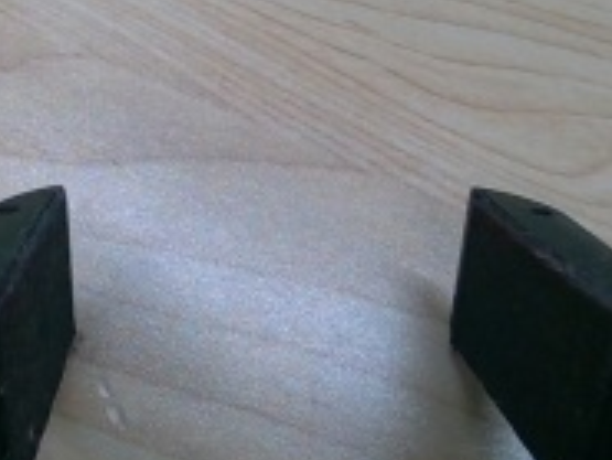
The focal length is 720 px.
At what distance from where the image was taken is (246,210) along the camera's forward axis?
0.395 ft

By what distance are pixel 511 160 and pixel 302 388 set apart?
0.185ft

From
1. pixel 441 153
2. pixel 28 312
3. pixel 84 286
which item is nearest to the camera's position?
pixel 28 312

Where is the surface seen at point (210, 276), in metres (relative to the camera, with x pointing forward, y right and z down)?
(0.114, -0.015, 0.007)

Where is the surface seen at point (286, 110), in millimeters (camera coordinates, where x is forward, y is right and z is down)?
(131, -4, -22)

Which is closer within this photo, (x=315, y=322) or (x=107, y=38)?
(x=315, y=322)

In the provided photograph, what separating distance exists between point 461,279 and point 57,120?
0.07m

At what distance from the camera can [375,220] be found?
123 millimetres

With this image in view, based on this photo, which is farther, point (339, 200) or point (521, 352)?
point (339, 200)

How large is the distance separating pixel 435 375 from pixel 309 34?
6.8 centimetres

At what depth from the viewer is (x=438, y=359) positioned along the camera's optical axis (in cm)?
11.3

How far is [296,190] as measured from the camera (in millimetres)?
124

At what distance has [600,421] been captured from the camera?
7.4 centimetres

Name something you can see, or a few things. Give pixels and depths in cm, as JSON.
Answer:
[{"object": "table", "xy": [253, 21], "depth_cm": 14.0}]

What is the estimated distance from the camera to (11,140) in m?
0.12

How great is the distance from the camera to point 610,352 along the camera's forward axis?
0.236 ft

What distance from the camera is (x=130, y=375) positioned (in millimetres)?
105

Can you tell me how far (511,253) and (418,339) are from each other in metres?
0.03
